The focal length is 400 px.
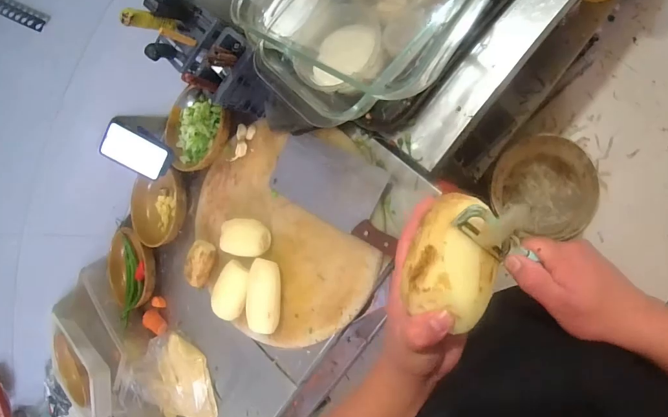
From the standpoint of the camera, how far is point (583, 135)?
1.208 metres

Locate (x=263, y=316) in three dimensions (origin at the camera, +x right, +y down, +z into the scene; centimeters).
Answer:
(-13.3, 18.6, 68.7)

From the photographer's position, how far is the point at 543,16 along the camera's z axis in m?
0.584

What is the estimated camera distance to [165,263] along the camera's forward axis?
0.913 metres

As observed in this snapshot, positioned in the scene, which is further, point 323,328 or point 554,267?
point 323,328

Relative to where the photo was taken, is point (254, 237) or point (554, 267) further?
point (254, 237)

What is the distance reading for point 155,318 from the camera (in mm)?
903

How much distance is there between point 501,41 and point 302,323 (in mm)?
613

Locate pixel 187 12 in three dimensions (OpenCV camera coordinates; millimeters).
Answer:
(-287, -337, 620)

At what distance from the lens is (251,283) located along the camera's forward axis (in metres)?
0.702

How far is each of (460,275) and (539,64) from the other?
91.1cm

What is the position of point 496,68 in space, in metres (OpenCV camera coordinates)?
(0.264, -0.243, 0.605)

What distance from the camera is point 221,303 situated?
0.740m

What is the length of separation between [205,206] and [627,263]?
131.0 cm

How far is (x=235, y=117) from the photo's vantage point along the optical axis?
31.75 inches

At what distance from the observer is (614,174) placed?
3.738 ft

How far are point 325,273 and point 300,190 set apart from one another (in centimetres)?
15.2

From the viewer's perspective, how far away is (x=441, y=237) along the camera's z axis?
0.287m

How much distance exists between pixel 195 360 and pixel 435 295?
743mm

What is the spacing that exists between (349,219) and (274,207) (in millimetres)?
163
